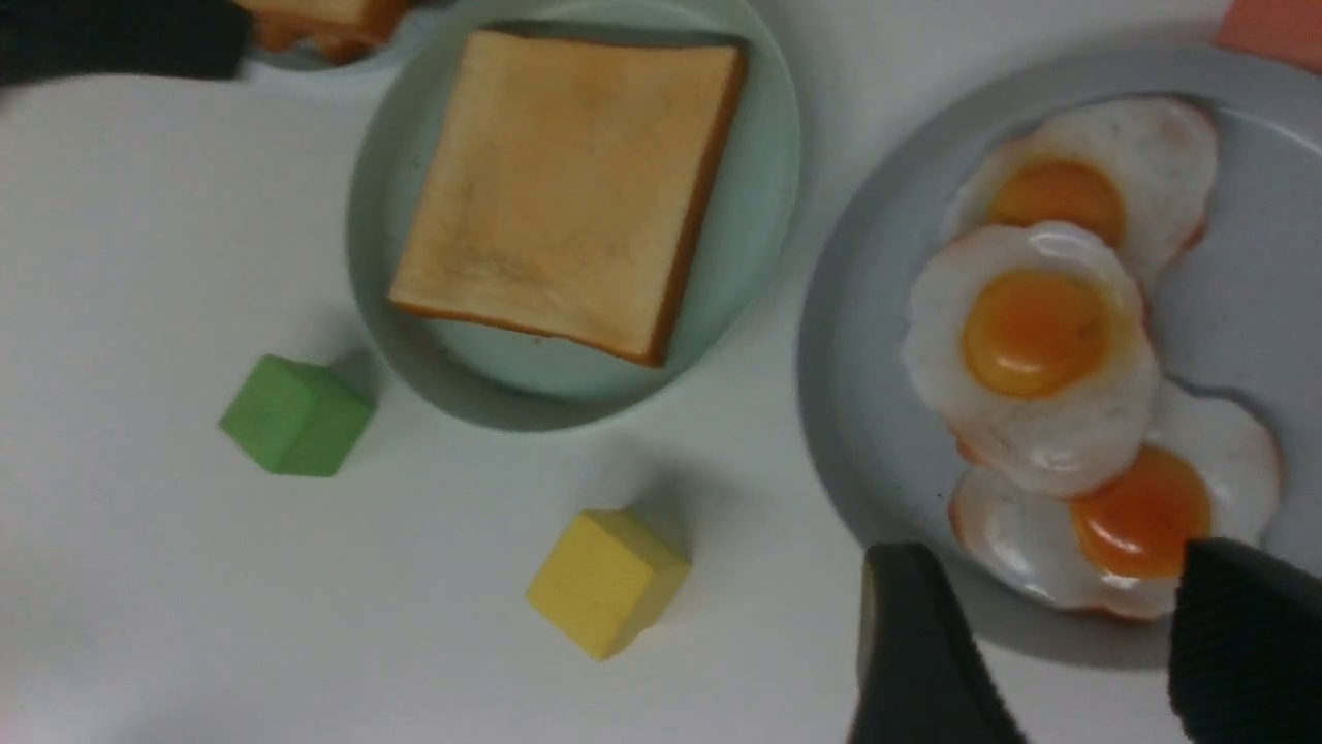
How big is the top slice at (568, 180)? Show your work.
Real span ≈ 11.0 cm
Opposite edges: (526, 330), (607, 45)
Span in the image = sqrt((607 - 526)^2 + (330 - 45)^2) = 296 px
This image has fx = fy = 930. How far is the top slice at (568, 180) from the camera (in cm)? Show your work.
Depth = focal length * real span / span in the image = 930 * 11.0 / 296 = 34.6 cm
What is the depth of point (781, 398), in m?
0.32
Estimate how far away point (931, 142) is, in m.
0.30
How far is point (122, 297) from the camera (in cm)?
44.8
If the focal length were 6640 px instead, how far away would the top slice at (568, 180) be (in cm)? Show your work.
Depth = focal length * real span / span in the image = 6640 * 11.0 / 296 = 246.8 cm
